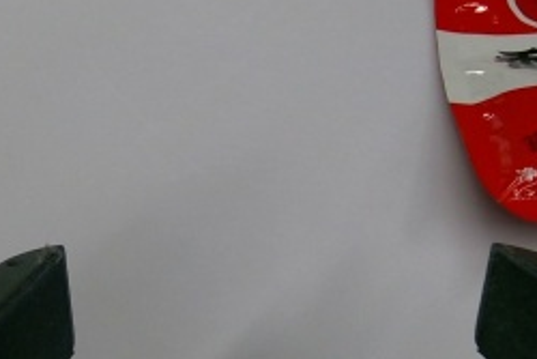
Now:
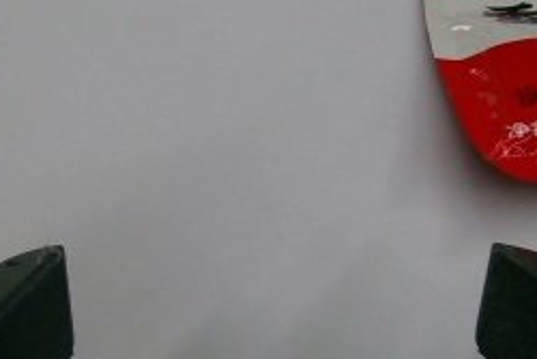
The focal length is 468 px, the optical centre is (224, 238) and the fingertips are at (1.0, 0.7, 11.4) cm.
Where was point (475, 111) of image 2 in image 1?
[487, 154]
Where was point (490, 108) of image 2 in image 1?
[501, 152]
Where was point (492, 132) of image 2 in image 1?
[503, 175]
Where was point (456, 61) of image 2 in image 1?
[469, 105]
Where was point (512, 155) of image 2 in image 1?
[522, 198]
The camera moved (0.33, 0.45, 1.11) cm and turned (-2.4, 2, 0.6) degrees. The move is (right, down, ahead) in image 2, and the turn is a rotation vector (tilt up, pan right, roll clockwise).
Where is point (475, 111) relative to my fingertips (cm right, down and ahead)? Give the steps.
Match in image 1: (487, 154)
Lens distortion: small
Corrected for the turn = (487, 154) rotated by (2.4, -2, -0.6) degrees = (467, 133)
Disparity in y = 133 - 111 = 22 px
Pixels from centre = 133 - 238 = -105 px
Depth = (focal length × move down - pixels from centre × move ahead) / disparity = (468 × 0.45 - (-105) × 1.11) / 22 = (210.6 - (-116.55)) / 22 = 327.15 / 22 = 14.9 cm
Right of the camera = (x - centre x) × depth / focal length = (475 - 224) × 14.9 / 468 = 8.0 cm
Down from the camera = (y - centre y) × depth / focal length = (111 - 238) × 14.9 / 468 = -4.0 cm
Offset = (right, down, depth) - fingertips = (8.0, -4.0, 14.9) - (1.0, 0.7, 11.4) = (7.0, -4.7, 3.5) cm
Between the fingers? no
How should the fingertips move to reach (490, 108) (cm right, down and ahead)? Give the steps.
Match in image 1: (501, 152)
Lens distortion: small
Corrected for the turn = (501, 152) rotated by (2.4, -2, -0.6) degrees = (481, 131)
Disparity in y = 131 - 108 = 23 px
Pixels from centre = 131 - 238 = -107 px
Depth = (focal length × move down - pixels from centre × move ahead) / disparity = (468 × 0.45 - (-107) × 1.11) / 23 = (210.6 - (-118.77)) / 23 = 329.37 / 23 = 14.3 cm
Right of the camera = (x - centre x) × depth / focal length = (490 - 224) × 14.3 / 468 = 8.1 cm
Down from the camera = (y - centre y) × depth / focal length = (108 - 238) × 14.3 / 468 = -4.0 cm
Offset = (right, down, depth) - fingertips = (8.1, -4.0, 14.3) - (1.0, 0.7, 11.4) = (7.1, -4.7, 2.9) cm
Between the fingers? no
